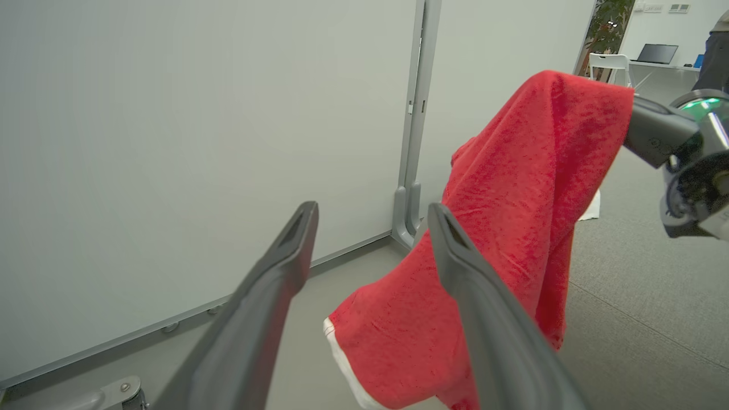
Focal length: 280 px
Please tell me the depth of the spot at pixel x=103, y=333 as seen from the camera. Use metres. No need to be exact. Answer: 0.52 m
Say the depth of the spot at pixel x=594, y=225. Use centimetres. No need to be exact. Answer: 48 cm
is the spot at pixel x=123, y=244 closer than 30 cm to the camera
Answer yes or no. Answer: no
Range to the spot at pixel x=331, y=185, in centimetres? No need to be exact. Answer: 71 cm
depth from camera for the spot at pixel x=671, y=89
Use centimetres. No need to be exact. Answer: 277 cm
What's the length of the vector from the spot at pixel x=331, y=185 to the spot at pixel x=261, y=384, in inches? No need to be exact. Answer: 26 in
